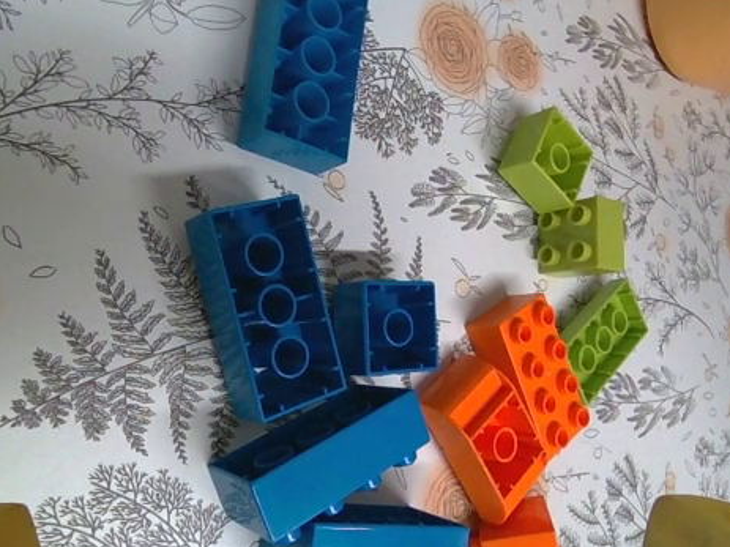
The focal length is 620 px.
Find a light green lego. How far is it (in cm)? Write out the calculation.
Pixel: (547, 158)
Edges: (513, 127), (577, 191)
Apparent span = √((577 - 513)² + (191 - 127)²) = 91 px
Actual span ≈ 4.0 cm
Depth = focal length · actual span / apparent span = 620 · 4.0 / 91 = 27.3 cm
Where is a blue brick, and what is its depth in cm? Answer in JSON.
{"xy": [290, 475], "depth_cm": 17.4}
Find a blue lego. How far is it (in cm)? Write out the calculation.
Pixel: (312, 10)
Edges: (249, 53), (357, 68)
Apparent span = √((357 - 249)² + (68 - 53)²) = 109 px
Actual span ≈ 3.6 cm
Depth = focal length · actual span / apparent span = 620 · 3.6 / 109 = 20.5 cm
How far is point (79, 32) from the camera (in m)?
0.180
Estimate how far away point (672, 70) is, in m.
0.355
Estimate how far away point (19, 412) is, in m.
0.166
